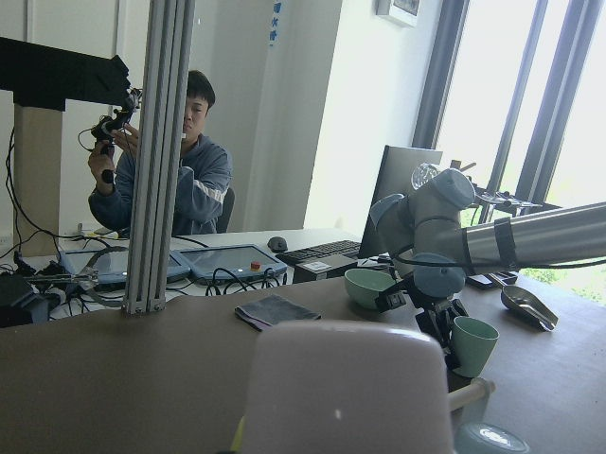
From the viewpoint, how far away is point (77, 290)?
1001 mm

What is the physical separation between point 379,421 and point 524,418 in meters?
0.696

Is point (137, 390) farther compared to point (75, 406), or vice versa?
point (137, 390)

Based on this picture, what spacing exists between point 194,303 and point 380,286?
16.81 inches

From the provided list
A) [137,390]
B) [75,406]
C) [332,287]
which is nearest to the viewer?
[75,406]

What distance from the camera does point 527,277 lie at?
142.3 centimetres

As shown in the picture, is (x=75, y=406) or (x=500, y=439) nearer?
(x=500, y=439)

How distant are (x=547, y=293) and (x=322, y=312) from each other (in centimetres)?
77.6

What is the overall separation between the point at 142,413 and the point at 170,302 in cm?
31.2

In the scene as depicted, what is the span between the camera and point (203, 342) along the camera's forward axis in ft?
2.338

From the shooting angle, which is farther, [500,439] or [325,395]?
[500,439]

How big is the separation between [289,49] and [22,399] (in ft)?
7.955

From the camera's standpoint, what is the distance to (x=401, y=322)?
3.027ft

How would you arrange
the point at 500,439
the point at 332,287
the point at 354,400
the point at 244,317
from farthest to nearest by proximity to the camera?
the point at 332,287
the point at 244,317
the point at 500,439
the point at 354,400

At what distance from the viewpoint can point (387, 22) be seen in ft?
8.744

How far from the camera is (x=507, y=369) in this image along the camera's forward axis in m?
0.804

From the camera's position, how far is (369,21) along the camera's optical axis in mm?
2555

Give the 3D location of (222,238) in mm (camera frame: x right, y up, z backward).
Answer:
(-291, -33, -1593)

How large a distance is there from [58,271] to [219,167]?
74.5 cm

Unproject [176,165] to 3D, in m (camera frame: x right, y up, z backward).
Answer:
(-0.212, 0.106, -0.735)

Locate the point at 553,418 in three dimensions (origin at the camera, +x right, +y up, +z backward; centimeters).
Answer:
(38.2, -28.9, -67.0)

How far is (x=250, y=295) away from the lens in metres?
0.925

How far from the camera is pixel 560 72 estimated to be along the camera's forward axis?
101.91 inches
